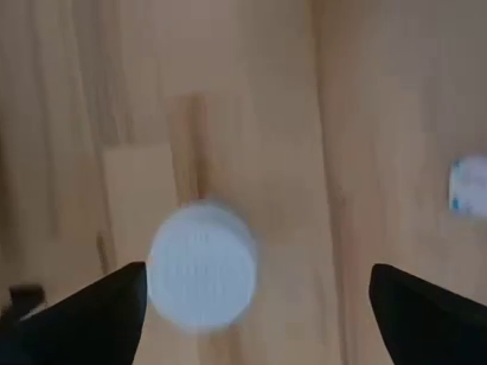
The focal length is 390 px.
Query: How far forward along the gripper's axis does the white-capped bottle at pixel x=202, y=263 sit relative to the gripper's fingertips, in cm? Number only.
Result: 3
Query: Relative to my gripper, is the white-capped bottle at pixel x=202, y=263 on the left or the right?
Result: left
